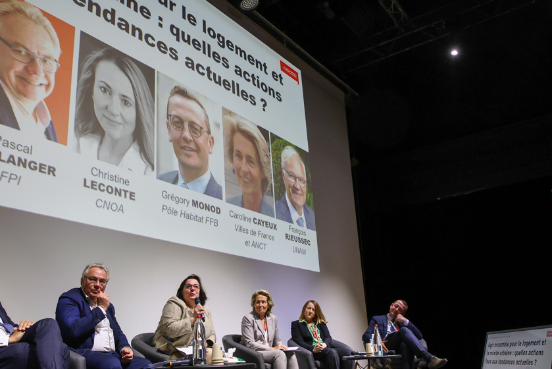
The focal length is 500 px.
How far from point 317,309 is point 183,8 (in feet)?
9.70

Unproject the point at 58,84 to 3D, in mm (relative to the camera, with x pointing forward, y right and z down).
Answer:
(3151, -1420, -655)

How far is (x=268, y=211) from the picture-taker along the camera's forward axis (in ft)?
15.5

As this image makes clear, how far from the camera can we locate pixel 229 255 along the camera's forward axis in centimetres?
422

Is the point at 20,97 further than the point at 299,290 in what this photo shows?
No

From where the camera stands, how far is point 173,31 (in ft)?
13.9

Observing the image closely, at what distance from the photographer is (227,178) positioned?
4.34m

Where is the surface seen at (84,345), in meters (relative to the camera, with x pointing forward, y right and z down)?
(2.56, -1.02, 0.86)

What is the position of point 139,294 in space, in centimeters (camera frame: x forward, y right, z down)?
(351, -99, 79)

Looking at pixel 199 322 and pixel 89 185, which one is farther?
pixel 89 185

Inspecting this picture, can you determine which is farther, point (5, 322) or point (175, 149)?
point (175, 149)

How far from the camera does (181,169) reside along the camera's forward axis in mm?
3886

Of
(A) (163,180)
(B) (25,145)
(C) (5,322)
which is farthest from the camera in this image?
(A) (163,180)

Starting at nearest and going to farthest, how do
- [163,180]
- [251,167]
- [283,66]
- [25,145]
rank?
[25,145]
[163,180]
[251,167]
[283,66]

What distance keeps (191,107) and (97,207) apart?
137cm

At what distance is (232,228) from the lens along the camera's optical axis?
4245 millimetres

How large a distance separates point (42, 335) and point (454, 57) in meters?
5.97

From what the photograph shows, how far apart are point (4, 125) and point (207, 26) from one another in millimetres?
2455

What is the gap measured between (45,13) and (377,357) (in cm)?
329

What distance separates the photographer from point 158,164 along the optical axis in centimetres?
369

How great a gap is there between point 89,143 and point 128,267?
90 cm

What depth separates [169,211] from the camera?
3691 mm

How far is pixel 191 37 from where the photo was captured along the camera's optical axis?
14.6 ft
